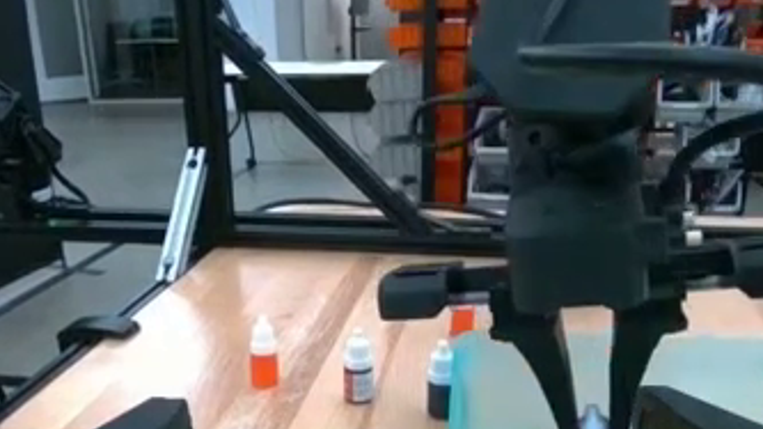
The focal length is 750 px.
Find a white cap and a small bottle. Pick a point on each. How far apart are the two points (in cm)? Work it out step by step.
White cap: pixel (264, 340), depth: about 49.6 cm
Small bottle: pixel (356, 349), depth: about 48.0 cm
Offset across the image: about 6.1 cm
Depth offset = 49.6 - 48.0 = 1.6 cm
Distance = sqrt(offset across the image^2 + depth offset^2) = sqrt(6.1^2 + 1.6^2) = 6.3 cm
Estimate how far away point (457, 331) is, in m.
0.565
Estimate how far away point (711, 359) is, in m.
0.393
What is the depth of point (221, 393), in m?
0.497
